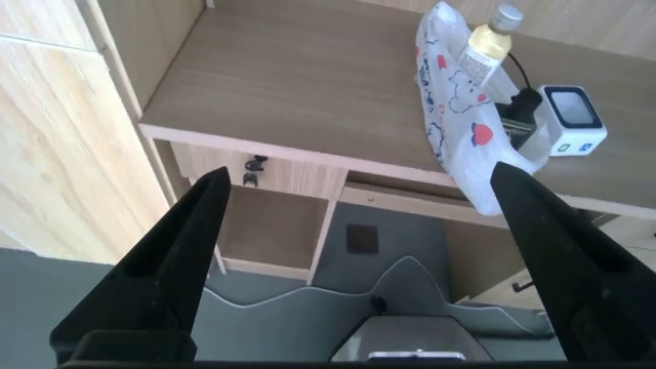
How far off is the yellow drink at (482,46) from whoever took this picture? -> 50.0 centimeters
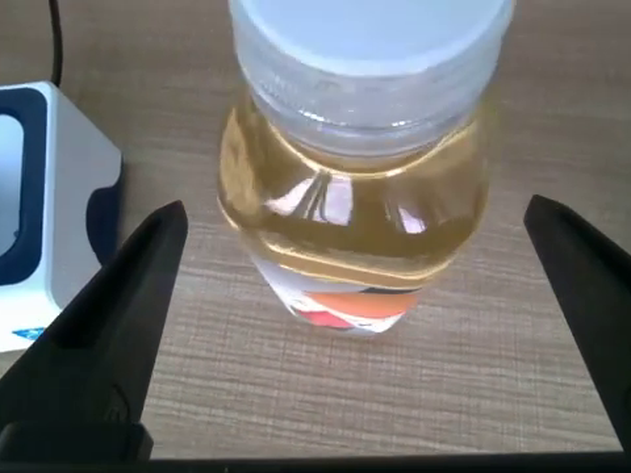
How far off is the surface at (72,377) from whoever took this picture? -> 6.8 centimeters
